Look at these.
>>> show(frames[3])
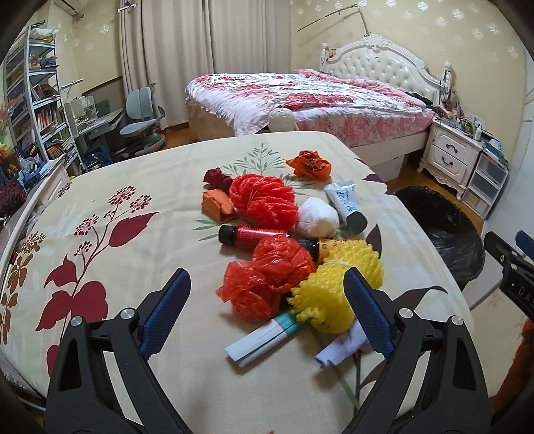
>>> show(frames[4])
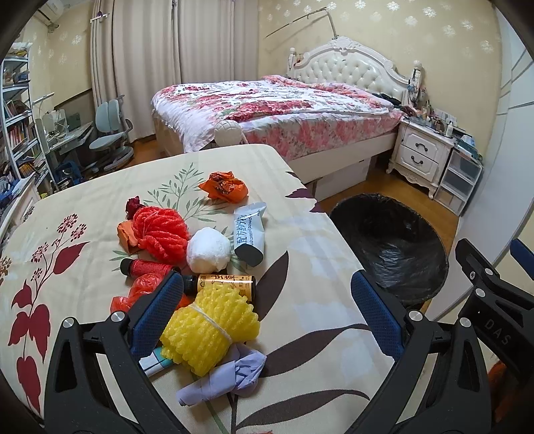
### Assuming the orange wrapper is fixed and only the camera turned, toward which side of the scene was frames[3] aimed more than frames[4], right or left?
left

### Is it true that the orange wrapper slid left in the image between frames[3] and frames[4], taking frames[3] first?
yes

